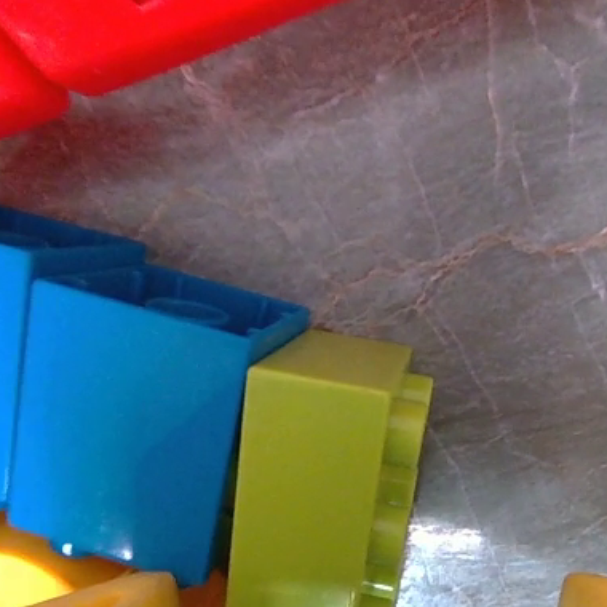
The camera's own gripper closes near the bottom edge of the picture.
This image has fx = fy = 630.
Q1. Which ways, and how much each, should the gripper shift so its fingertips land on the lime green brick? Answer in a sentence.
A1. Go 0.8 centimetres to the left, 1.6 centimetres up and 0.3 centimetres back.

